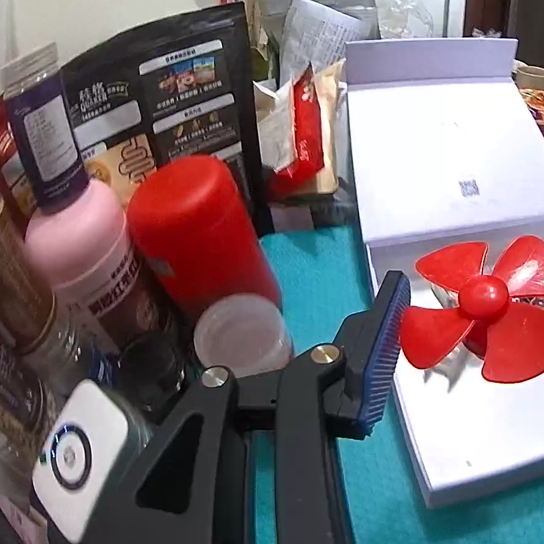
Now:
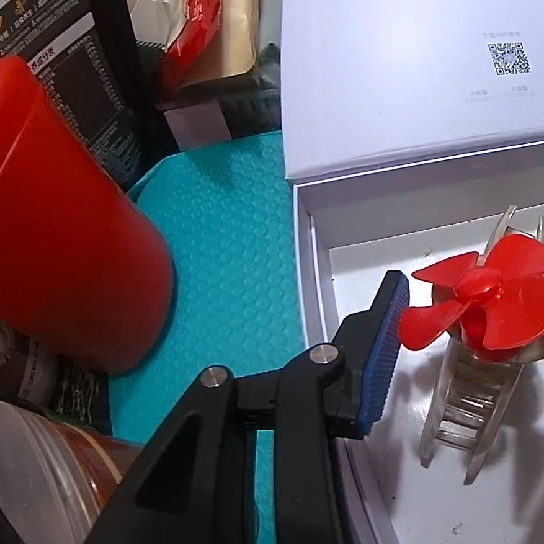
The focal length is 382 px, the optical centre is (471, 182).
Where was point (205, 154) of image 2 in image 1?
[296, 235]
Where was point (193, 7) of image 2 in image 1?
[300, 151]
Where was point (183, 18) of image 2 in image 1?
[292, 155]
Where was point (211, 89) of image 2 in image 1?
[306, 198]
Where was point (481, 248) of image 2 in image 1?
hidden
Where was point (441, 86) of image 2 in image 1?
[436, 203]
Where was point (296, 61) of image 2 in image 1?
[364, 188]
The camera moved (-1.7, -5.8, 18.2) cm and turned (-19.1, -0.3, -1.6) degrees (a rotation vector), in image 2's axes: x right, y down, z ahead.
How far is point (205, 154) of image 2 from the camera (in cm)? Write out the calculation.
In image 1: (296, 235)
Lens distortion: too large to triangulate
Depth ≈ 20.7 cm
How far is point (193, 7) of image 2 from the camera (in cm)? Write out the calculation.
In image 1: (300, 151)
Lens distortion: too large to triangulate
Depth ≈ 15.7 cm
